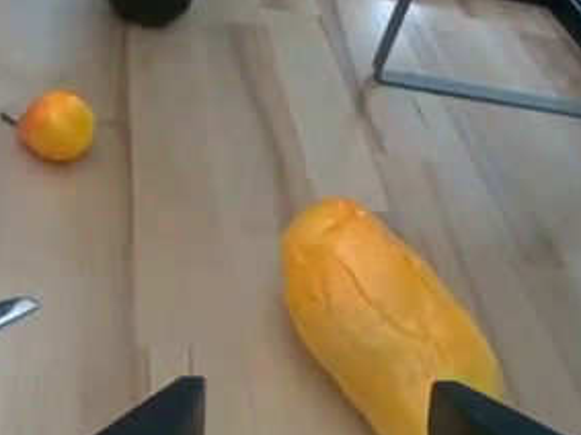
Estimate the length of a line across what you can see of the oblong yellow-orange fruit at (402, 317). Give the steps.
Physical size ≈ 5.5 cm
Edges: (330, 377), (445, 283)
Size in pixels = √((445 - 330)² + (377 - 283)²) = 149 px
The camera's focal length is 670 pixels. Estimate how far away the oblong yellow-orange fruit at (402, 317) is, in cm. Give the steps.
Distance = focal length × physical size / size in pixels = 670 × 5.5 / 149 = 24.7 cm
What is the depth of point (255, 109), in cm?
38.4
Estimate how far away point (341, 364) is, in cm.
24.5
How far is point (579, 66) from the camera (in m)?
0.546
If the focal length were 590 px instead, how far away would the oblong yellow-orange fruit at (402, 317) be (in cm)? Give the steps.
Distance = focal length × physical size / size in pixels = 590 × 5.5 / 149 = 21.8 cm
